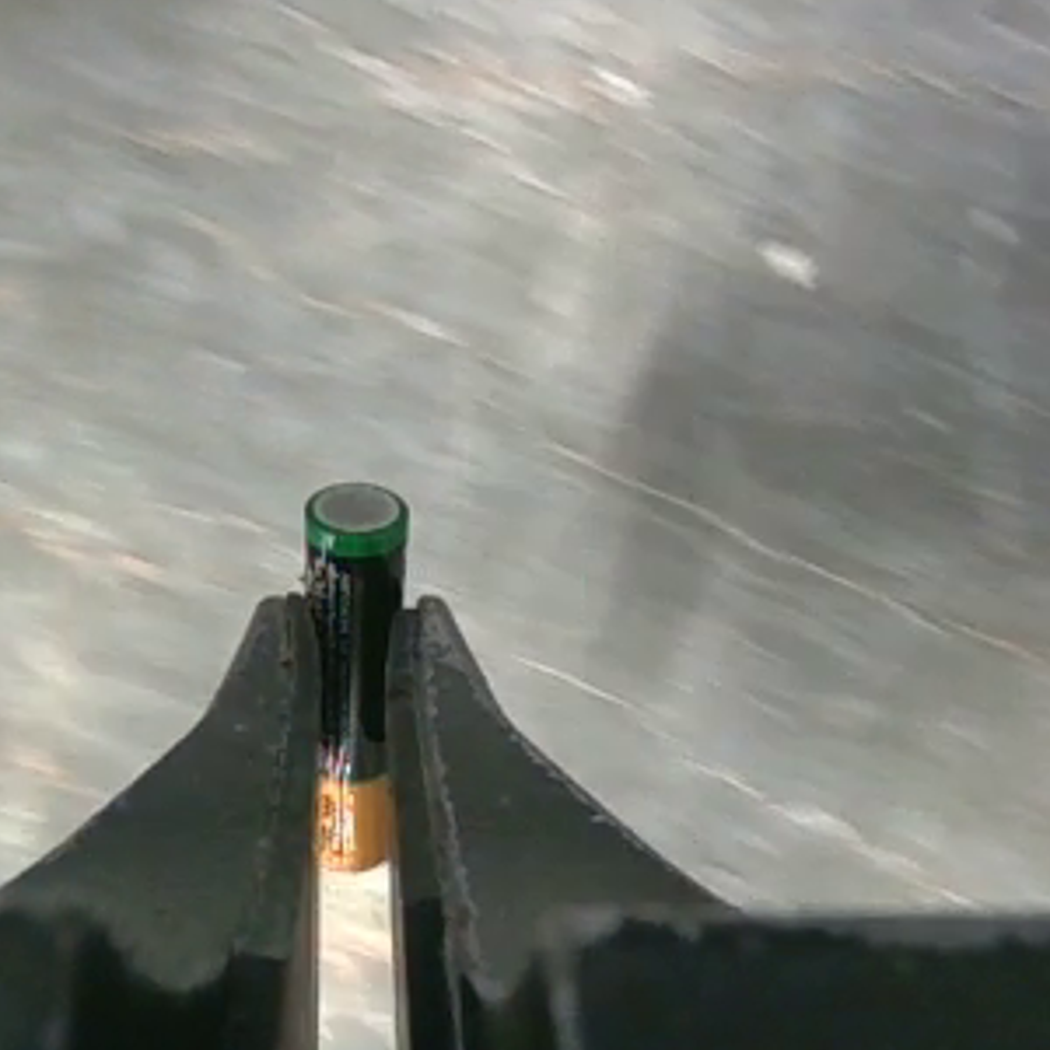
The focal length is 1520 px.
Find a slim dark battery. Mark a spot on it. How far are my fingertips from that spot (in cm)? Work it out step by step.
Where the fingertips would meet: at (361, 627), depth: about 15.0 cm
Slim dark battery: at (358, 512), depth: about 13.4 cm
Ahead = object depth - fingertip depth = 13.4 - 15.0 = -1.6 cm
Right of the fingertips: about 0.0 cm
Down from the fingertips: about -1.2 cm
Total distance = sqrt(ahead^2 + right^2 + down^2) = sqrt((-1.6)^2 + 0.0^2 + (-1.2)^2) = 2.0 cm
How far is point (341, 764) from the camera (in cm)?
13.4
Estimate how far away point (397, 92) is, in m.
0.173
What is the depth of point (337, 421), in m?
0.194
